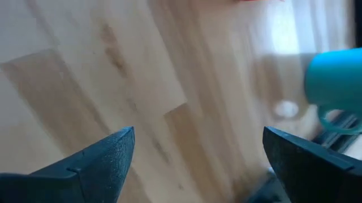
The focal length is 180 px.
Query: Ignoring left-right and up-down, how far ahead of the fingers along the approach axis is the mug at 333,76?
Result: That'd be 17.8 centimetres.
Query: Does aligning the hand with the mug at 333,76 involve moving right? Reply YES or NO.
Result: YES
